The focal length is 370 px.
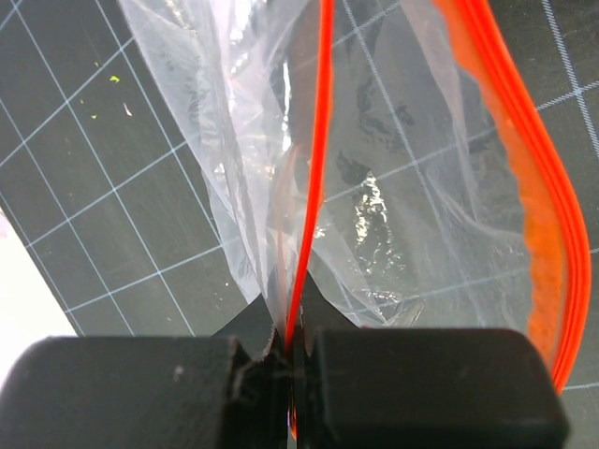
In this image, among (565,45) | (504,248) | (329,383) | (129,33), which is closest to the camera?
(329,383)

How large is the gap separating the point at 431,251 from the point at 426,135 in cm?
10.0

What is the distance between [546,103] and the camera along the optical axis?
24.1 cm

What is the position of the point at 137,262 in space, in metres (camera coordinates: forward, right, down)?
(0.443, -0.198, 0.043)

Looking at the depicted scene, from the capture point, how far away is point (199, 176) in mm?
366

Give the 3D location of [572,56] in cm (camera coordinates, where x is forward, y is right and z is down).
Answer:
(22.8, 17.1, -10.7)

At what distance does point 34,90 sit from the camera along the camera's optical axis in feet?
1.37

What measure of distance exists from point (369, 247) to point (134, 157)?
0.865ft

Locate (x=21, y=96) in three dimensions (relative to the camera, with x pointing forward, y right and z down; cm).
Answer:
(42.8, -32.9, -15.3)

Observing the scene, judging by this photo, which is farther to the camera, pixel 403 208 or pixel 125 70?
pixel 125 70

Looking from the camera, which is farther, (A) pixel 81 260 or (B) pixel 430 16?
(A) pixel 81 260

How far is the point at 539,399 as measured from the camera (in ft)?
0.11

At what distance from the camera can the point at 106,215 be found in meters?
0.44

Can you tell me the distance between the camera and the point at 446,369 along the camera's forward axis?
3.6 centimetres

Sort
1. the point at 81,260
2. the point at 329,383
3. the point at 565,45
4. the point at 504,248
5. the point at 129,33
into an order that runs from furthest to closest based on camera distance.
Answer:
the point at 81,260, the point at 129,33, the point at 504,248, the point at 565,45, the point at 329,383

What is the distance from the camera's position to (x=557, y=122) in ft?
0.79

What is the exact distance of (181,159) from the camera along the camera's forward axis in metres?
0.37

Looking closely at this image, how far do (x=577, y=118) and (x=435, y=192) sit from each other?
0.347 ft

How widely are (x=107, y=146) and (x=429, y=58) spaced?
337 mm

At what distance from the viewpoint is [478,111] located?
277mm

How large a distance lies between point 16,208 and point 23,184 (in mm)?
47

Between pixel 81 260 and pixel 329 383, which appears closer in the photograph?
pixel 329 383

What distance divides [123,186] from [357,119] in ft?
0.89
